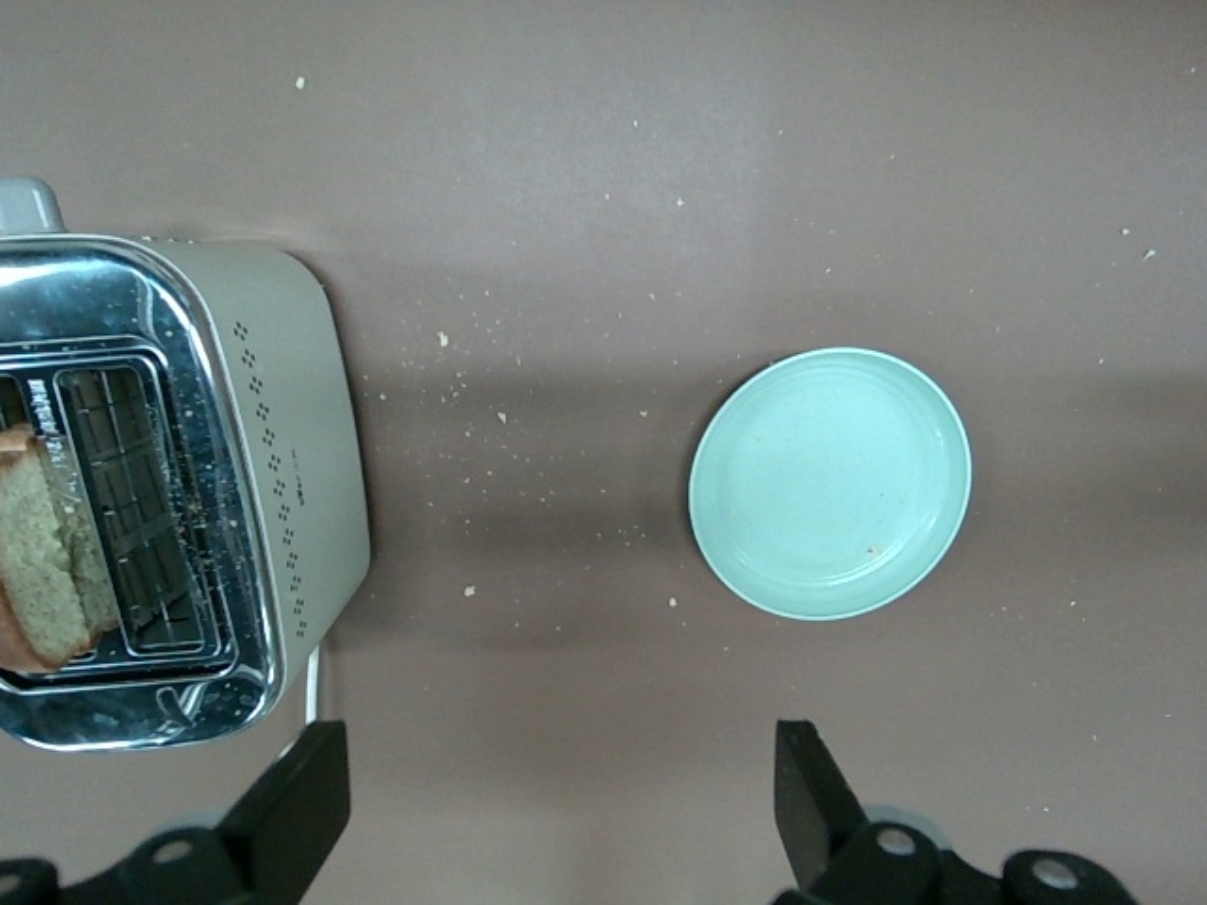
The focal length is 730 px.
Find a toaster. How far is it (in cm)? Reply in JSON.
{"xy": [174, 368], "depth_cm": 31.4}
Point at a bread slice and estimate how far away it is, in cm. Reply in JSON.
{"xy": [57, 592], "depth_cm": 32.4}
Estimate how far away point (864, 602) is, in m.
0.54
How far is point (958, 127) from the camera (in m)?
0.47
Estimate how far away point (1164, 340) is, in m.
0.51
